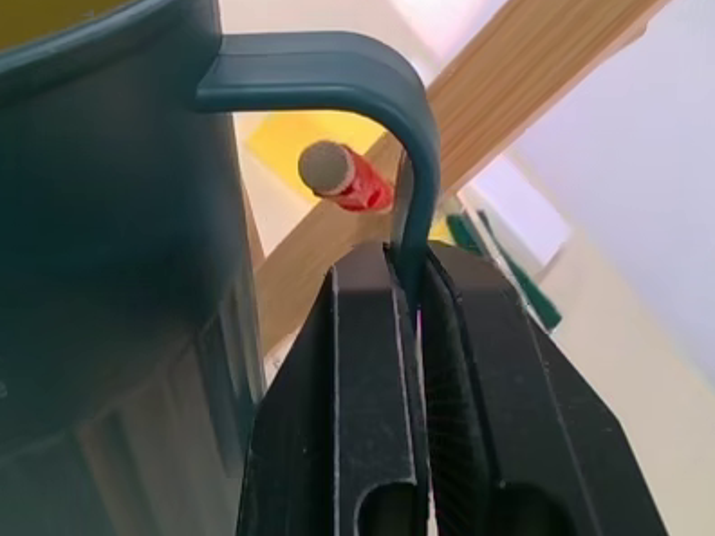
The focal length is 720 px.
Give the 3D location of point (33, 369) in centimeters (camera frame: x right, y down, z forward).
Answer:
(-3.5, 1.1, 7.5)

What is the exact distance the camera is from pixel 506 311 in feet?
0.25

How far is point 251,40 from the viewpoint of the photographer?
0.09 m

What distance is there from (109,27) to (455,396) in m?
0.05

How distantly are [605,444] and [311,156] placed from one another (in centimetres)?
7.5

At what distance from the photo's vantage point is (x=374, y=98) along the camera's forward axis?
0.08 m

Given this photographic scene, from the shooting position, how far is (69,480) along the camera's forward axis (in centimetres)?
8.8

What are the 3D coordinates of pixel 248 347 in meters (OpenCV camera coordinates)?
(-0.017, 0.012, 0.113)

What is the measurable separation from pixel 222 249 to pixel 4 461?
36mm

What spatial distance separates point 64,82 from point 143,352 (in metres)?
0.04

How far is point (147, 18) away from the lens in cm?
6.8

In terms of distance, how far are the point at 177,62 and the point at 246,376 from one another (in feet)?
0.18

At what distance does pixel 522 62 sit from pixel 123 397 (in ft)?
0.38

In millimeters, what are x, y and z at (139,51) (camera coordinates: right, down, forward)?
(-22, -22, 69)

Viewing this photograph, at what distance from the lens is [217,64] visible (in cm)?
8.3

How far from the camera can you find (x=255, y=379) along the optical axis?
4.60 inches

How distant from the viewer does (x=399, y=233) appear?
0.09m

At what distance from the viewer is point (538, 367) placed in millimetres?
71
